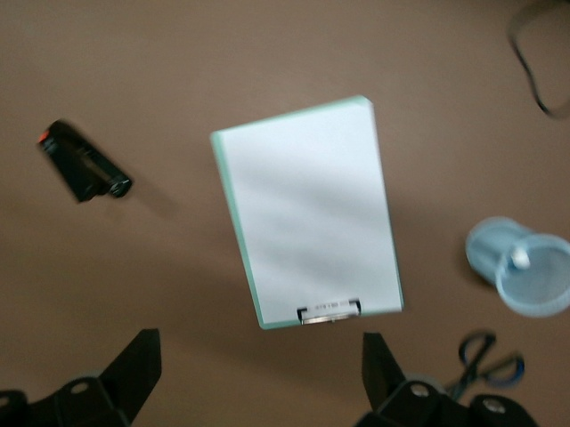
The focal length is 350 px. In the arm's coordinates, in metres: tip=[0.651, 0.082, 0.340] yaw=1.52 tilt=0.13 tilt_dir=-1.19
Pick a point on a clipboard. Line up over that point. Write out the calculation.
Clipboard: pixel (308, 209)
Where the gripper would land: (305, 216)
Error right in the picture ≈ 0.004 m
Error up in the picture ≈ 0.010 m
Picture right, in the arm's axes = (cos(yaw), sin(yaw)) = (cos(1.52), sin(1.52)) = (0.051, 0.999)
Picture up, in the arm's axes = (-sin(yaw), cos(yaw)) = (-0.999, 0.051)
Move = error right · picture right + error up · picture up = 0.004 · (0.051, 0.999) + 0.010 · (-0.999, 0.051) = (-0.010, 0.005) m
Goal = tip + move = (0.651, 0.082) + (-0.010, 0.005) = (0.641, 0.087) m
Length of the move = √((-0.010)² + 0.005²) = 0.011 m
Lined up before moving (within 0.02 m)? 0.011 < 0.02, so yes
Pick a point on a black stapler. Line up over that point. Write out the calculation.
Black stapler: pixel (85, 159)
Where the gripper would land: (305, 216)
Error right in the picture ≈ -0.307 m
Error up in the picture ≈ 0.084 m
Picture right, in the arm's axes = (cos(yaw), sin(yaw)) = (cos(1.52), sin(1.52)) = (0.051, 0.999)
Picture up, in the arm's axes = (-sin(yaw), cos(yaw)) = (-0.999, 0.051)
Move = error right · picture right + error up · picture up = -0.307 · (0.051, 0.999) + 0.084 · (-0.999, 0.051) = (-0.100, -0.302) m
Goal = tip + move = (0.651, 0.082) + (-0.100, -0.302) = (0.551, -0.220) m
Length of the move = √((-0.100)² + (-0.302)²) = 0.318 m
Lined up before moving (within 0.02 m)? 0.318 ≥ 0.02, so no
